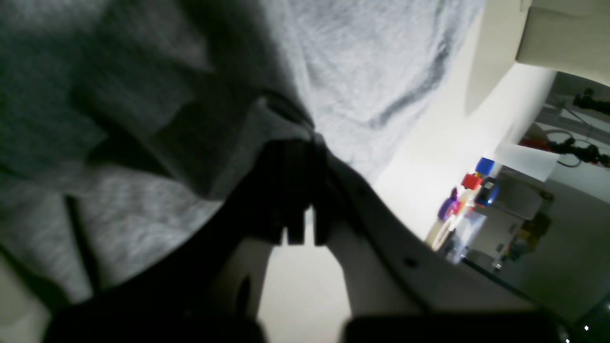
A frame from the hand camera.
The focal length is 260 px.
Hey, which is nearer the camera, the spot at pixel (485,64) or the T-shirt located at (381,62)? the T-shirt located at (381,62)
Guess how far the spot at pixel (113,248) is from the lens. 10.6 cm
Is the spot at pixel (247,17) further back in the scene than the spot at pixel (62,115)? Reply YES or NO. YES
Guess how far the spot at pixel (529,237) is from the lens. 314.9 cm
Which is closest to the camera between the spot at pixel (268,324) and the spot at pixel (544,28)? the spot at pixel (268,324)
